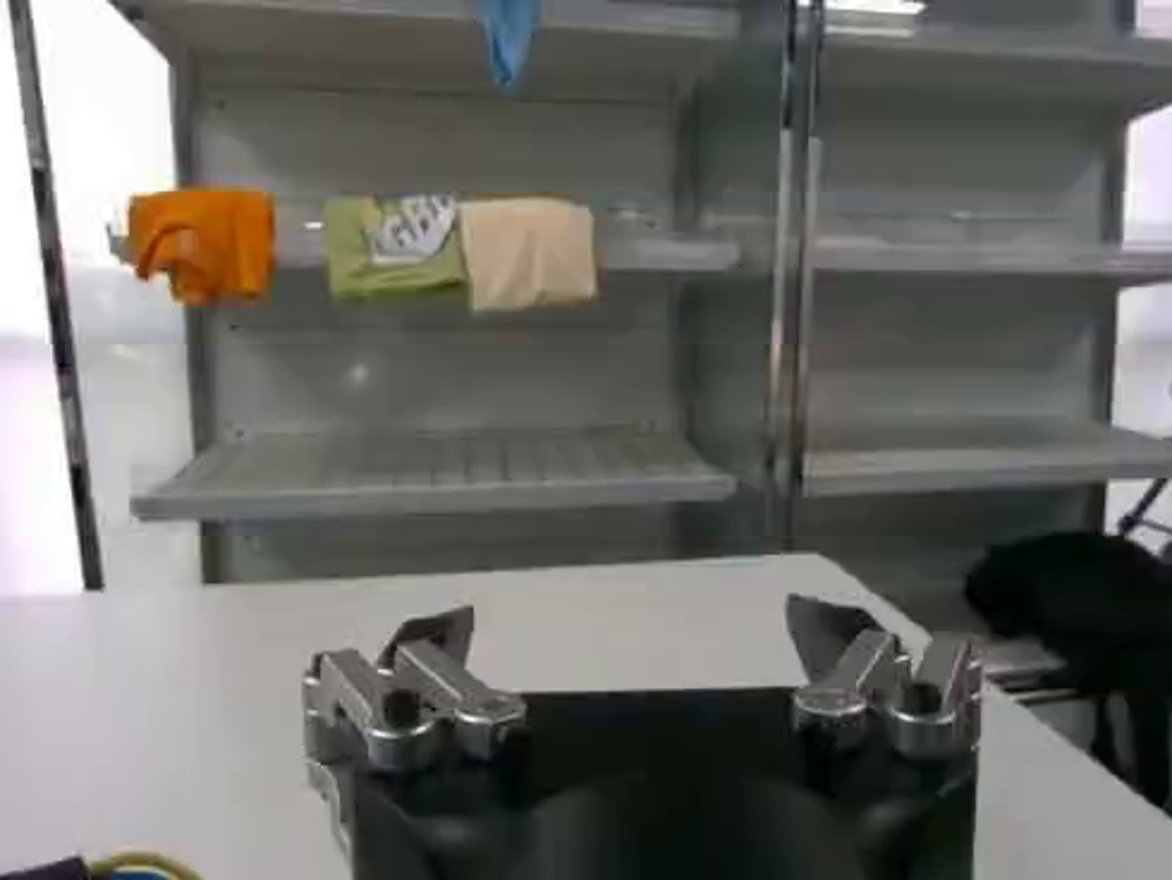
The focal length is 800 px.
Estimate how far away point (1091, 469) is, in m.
1.400
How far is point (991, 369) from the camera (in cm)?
172.1
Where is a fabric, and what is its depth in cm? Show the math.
Location: (202, 230)
Opposite edges: (130, 246), (273, 246)
Span in the image = 273 - 130 = 143 px
Real span ≈ 18.8 cm
Distance = focal length * real span / span in the image = 800 * 18.8 / 143 = 105.2 cm
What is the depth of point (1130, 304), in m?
1.771
